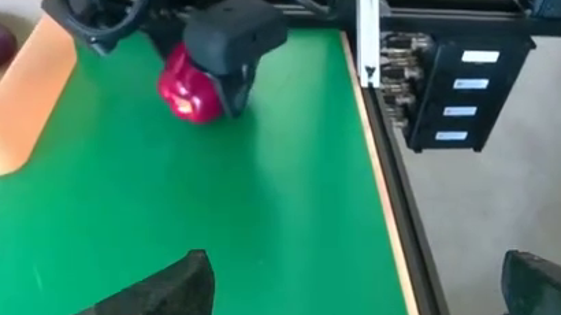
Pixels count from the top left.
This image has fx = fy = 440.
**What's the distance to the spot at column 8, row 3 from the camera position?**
44.6 centimetres

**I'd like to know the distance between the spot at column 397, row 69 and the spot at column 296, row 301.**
37.7 centimetres

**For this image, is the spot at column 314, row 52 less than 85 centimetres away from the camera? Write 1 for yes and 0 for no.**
1

